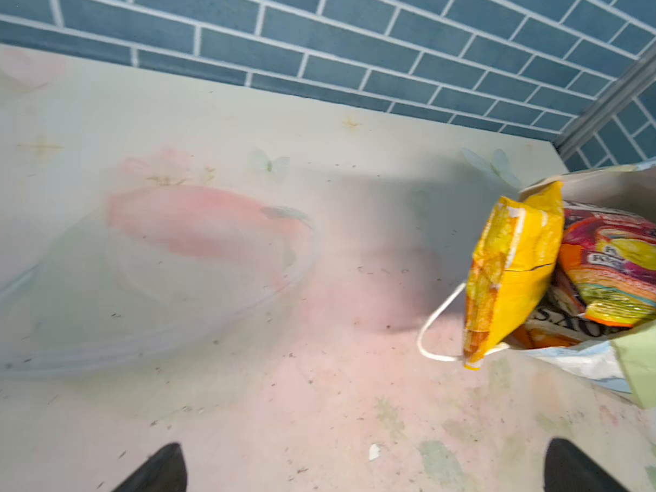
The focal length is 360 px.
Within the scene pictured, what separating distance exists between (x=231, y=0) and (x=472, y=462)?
49.2cm

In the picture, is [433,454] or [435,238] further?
[435,238]

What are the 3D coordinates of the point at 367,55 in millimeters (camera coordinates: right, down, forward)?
(54, -235, 480)

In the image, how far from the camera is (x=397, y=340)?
1.173 ft

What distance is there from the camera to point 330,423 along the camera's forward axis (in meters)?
0.30

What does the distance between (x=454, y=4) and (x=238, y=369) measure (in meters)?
0.46

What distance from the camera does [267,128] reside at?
17.24 inches

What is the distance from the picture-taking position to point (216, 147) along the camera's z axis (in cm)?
40.1

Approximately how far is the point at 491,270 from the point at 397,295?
0.492 feet

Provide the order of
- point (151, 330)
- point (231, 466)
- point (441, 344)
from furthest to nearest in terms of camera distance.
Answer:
point (441, 344)
point (151, 330)
point (231, 466)

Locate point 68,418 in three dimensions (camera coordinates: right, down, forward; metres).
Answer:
(-0.164, 0.103, 0.252)

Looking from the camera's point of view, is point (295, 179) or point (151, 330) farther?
point (295, 179)

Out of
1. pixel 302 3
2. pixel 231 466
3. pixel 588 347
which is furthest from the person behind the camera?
pixel 302 3

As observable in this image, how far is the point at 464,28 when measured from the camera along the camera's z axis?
0.47 meters

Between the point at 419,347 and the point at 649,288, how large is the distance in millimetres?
196

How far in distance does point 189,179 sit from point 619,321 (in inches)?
14.73

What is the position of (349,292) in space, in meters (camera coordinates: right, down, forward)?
(0.023, 0.045, 0.366)

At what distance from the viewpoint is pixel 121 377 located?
272mm

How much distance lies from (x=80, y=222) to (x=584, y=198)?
420mm

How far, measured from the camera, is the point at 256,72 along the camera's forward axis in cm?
47.3

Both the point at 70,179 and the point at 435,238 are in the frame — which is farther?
the point at 435,238

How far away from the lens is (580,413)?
0.39 metres

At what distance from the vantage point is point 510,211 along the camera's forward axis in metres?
0.23
